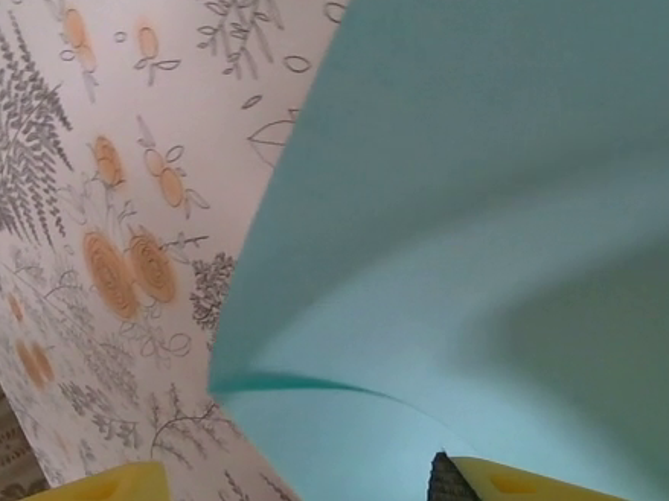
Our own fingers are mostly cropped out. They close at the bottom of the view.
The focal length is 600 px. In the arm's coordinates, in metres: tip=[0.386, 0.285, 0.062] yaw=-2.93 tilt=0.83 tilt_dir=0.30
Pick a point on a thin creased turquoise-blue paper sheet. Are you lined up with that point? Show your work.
Thin creased turquoise-blue paper sheet: at (511, 261)
Spot straight below the gripper: (468, 356)
Error right in the picture: about 0.005 m
Error up in the picture: about 0.023 m
Picture right, in the arm's axes = (cos(yaw), sin(yaw)) = (cos(-2.93), sin(-2.93)) = (-0.978, -0.210)
Picture up, in the arm's axes = (-sin(yaw), cos(yaw)) = (0.210, -0.978)
Move = error right * picture right + error up * picture up = 0.005 * (-0.978, -0.210) + 0.023 * (0.210, -0.978) = (0.000, -0.024) m
New position = tip + move = (0.386, 0.285) + (0.000, -0.024) = (0.386, 0.261) m
Length of the move = sqrt(0.000^2 + (-0.024)^2) = 0.024 m
Lined up (within 0.02 m)? 0.024 >= 0.02, so no
